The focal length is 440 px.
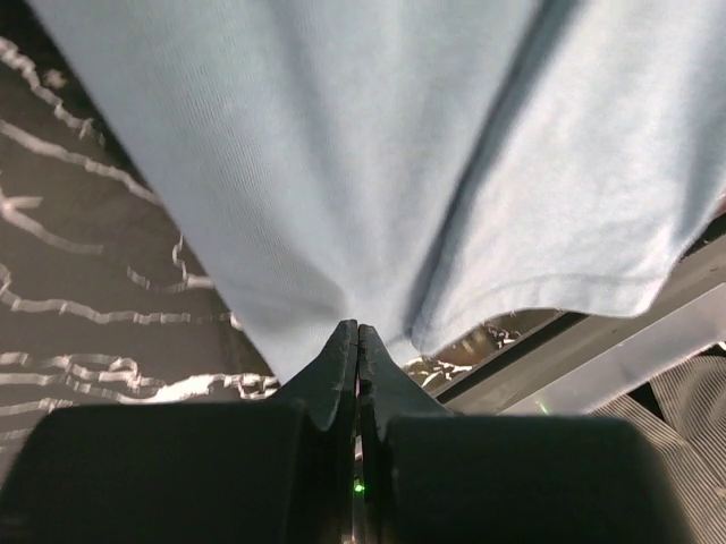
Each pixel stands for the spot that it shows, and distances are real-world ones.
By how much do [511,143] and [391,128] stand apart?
34 mm

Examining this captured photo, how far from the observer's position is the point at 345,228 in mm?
129

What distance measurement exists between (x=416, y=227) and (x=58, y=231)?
0.311ft

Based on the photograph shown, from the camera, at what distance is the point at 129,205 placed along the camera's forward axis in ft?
0.331

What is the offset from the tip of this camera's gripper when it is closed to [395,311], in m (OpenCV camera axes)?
(0.014, -0.006, 0.025)

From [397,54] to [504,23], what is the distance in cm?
2.5

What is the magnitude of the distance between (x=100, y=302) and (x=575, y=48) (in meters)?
0.138

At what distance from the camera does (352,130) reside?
104 mm

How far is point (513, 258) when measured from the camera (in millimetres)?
173

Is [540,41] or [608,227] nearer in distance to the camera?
[540,41]

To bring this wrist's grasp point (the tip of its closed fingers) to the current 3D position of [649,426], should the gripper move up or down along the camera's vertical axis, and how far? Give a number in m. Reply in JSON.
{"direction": "down", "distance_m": 0.294}

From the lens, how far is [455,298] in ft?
0.555

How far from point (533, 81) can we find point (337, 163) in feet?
0.171

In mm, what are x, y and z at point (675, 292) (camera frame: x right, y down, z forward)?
(247, 13, 347)

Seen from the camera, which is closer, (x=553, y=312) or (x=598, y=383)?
(x=553, y=312)

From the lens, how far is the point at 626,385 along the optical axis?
0.690 meters

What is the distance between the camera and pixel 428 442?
3.2 cm

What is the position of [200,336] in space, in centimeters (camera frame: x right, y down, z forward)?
(-5.6, 2.0, 15.0)

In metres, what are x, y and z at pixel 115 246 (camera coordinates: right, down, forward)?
(-0.061, -0.007, 0.108)

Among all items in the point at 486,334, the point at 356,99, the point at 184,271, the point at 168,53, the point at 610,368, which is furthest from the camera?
the point at 610,368

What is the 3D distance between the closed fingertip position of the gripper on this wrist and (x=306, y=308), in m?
0.020

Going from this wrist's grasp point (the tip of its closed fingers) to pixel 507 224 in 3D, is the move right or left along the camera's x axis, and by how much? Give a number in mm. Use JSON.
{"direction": "right", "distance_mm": 51}

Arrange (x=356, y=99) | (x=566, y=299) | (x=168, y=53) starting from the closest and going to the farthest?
(x=168, y=53)
(x=356, y=99)
(x=566, y=299)

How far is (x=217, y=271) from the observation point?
4.97 inches

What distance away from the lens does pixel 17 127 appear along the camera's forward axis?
0.079 metres
